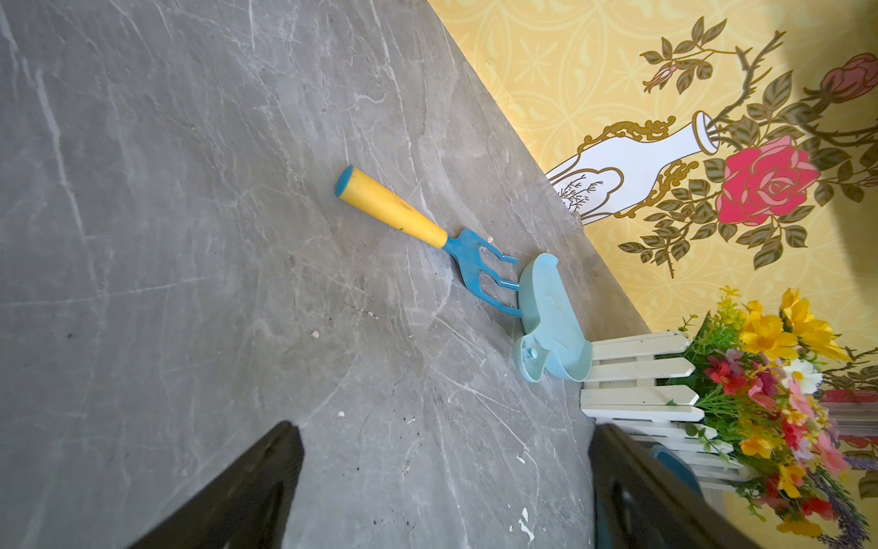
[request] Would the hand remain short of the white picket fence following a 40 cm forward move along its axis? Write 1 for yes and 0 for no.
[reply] 0
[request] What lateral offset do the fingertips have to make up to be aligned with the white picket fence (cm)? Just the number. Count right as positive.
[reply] 20.6
